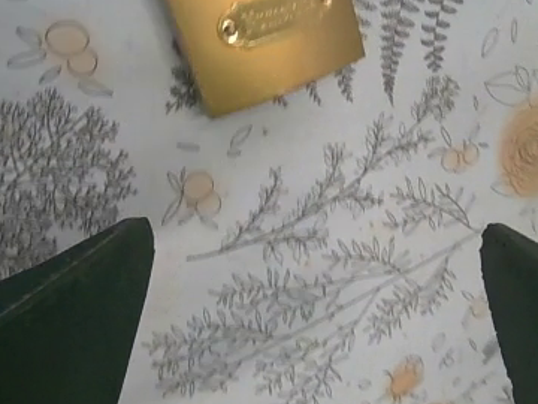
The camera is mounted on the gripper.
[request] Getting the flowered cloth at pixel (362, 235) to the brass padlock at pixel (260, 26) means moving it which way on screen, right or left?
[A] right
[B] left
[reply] [B]
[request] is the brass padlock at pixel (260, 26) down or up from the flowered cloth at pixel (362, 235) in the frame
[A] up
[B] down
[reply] [A]
